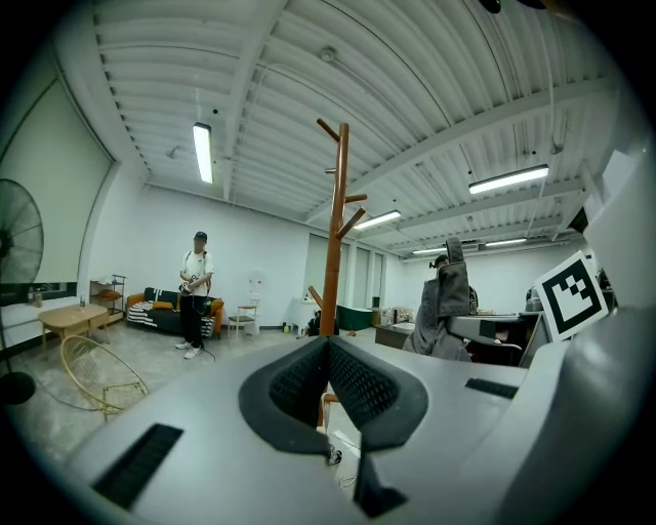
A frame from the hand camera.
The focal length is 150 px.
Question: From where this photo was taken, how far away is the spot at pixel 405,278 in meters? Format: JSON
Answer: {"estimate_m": 6.57}

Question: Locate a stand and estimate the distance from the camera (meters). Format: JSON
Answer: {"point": [335, 237], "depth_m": 0.44}

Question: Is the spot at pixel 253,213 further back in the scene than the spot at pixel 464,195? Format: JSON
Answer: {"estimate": true}

